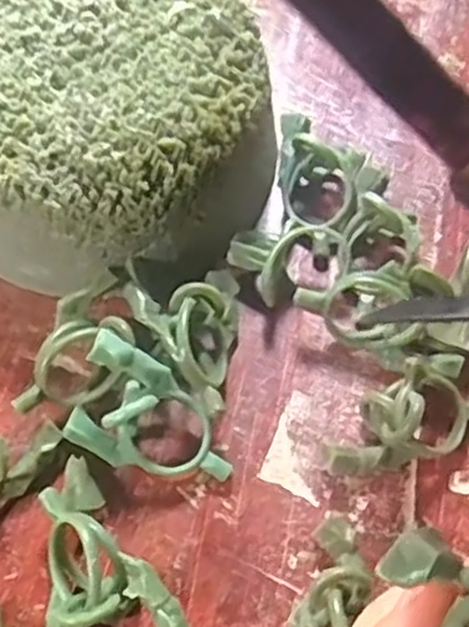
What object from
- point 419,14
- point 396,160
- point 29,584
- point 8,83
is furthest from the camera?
point 419,14

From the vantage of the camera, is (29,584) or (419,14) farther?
(419,14)

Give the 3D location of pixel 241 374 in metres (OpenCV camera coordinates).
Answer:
(0.002, 0.019, 0.219)

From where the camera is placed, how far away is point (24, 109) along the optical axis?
0.675ft

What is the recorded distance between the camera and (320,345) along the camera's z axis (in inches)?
8.77

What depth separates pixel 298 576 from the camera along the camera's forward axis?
19.2 centimetres

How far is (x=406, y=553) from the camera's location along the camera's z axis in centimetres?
11.2

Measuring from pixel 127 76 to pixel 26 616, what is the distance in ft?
0.492

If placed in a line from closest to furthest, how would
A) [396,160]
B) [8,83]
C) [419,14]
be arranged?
1. [8,83]
2. [396,160]
3. [419,14]

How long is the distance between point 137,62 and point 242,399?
10.0 centimetres

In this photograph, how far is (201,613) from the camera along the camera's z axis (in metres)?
0.186

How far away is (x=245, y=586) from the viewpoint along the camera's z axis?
0.622ft

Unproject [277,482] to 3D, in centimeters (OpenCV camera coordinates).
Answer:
(1.2, 4.8, 20.4)

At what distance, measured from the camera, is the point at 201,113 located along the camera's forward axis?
205 mm

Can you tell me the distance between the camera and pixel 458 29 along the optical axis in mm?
287

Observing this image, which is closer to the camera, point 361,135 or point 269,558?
point 269,558

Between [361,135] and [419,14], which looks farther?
[419,14]

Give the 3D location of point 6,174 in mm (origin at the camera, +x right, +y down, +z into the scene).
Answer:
(-61, -37, 199)

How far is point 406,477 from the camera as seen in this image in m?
0.205

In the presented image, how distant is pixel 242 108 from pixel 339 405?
8.9 centimetres

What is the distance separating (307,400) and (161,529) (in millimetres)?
57

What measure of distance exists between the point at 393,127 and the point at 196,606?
6.88 inches

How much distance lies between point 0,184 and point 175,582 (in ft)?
0.384
